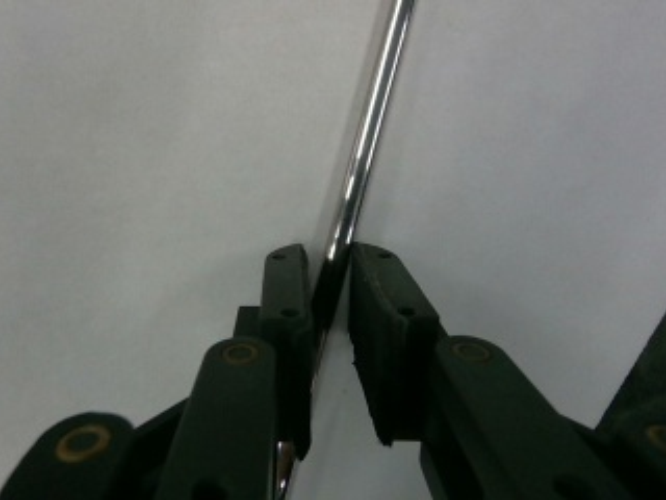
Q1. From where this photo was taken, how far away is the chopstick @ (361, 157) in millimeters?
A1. 107mm

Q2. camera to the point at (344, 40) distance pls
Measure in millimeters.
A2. 103mm

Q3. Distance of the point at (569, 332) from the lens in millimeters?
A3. 119mm

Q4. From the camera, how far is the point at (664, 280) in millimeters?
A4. 120mm

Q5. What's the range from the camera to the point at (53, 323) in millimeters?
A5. 106mm

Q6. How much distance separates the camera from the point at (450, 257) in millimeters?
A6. 113mm

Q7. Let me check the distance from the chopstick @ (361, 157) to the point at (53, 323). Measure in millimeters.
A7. 86mm

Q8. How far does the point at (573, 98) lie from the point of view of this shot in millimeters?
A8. 110mm

